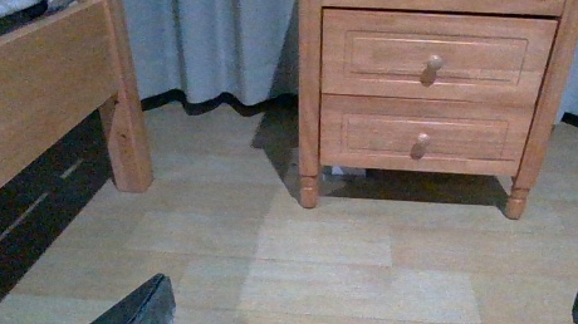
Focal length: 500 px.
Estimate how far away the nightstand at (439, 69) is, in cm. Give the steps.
Actual size ≈ 43.3 cm
Edges: (300, 63), (566, 76)
Apparent size = √((566 - 300)² + (76 - 63)²) = 266 px
Distance from the camera = focal length × actual size / apparent size = 500 × 43.3 / 266 = 81.4 cm
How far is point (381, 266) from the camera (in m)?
0.874
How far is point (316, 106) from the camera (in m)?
0.869
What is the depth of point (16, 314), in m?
0.735
